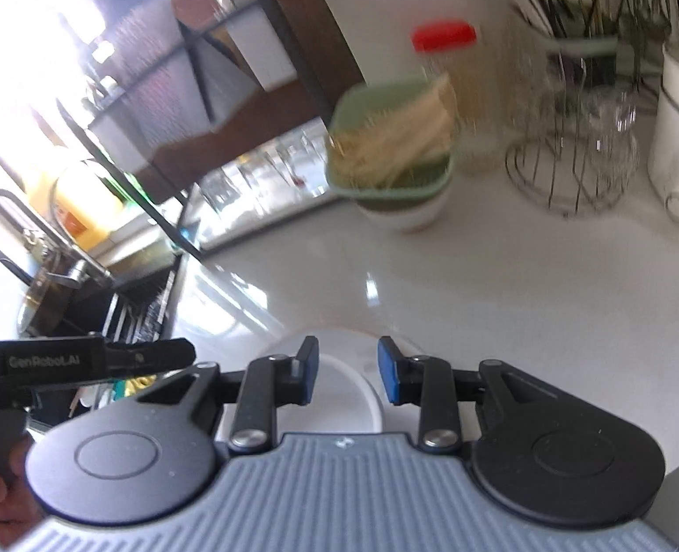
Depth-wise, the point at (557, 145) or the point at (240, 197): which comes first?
the point at (557, 145)
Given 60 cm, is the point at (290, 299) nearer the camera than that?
yes
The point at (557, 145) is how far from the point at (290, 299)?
42.1 cm
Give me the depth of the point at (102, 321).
74.0 cm
